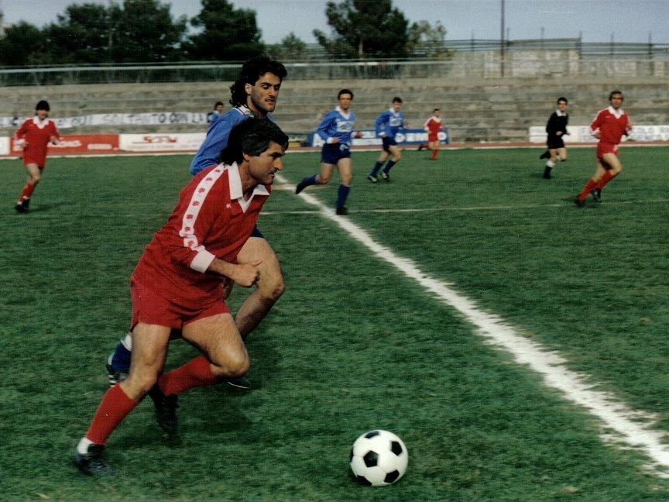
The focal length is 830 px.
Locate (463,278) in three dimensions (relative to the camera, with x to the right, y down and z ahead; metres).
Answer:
(1.25, 0.27, 8.08)

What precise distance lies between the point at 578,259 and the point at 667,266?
0.92m

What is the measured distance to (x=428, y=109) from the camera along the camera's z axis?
41938mm

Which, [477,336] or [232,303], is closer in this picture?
[477,336]

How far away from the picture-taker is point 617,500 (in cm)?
349

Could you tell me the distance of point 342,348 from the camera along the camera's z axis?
586cm

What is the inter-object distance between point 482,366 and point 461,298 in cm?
197

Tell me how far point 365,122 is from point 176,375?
36686 millimetres

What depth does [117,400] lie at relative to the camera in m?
3.86

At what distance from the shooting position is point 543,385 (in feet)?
16.3

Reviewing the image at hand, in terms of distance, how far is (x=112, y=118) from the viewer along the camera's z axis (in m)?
41.1

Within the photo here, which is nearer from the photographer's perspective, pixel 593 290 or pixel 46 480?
pixel 46 480

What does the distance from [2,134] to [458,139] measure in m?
22.1

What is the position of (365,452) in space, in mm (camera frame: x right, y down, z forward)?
(139, 911, 3777)

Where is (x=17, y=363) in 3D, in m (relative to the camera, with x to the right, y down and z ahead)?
(-2.13, 0.76, 5.59)

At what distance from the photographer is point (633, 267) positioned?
28.1 ft

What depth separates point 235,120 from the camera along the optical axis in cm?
558

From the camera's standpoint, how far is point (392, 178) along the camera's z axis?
20.0m

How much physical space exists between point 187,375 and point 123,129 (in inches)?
1509

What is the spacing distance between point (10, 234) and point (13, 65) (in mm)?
47749

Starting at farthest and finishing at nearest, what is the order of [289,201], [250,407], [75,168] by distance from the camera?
1. [75,168]
2. [289,201]
3. [250,407]

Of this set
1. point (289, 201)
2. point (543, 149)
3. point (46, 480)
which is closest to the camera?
point (46, 480)
